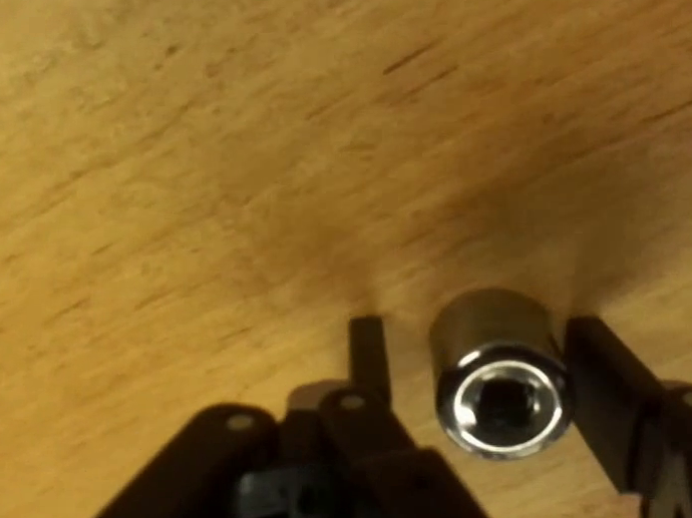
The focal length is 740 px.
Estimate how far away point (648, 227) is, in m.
0.154
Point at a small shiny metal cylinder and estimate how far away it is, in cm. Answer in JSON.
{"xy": [503, 408], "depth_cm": 15.2}
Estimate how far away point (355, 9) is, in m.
0.143
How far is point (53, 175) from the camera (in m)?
0.160
